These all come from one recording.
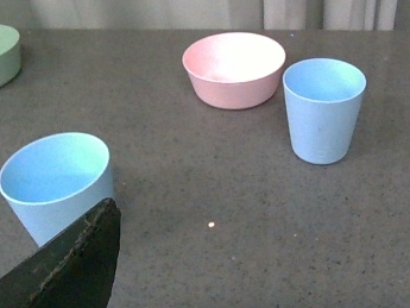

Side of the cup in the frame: right.
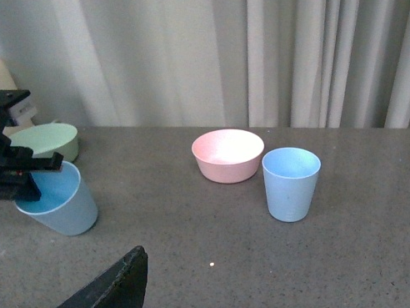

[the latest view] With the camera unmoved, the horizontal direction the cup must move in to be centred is left.
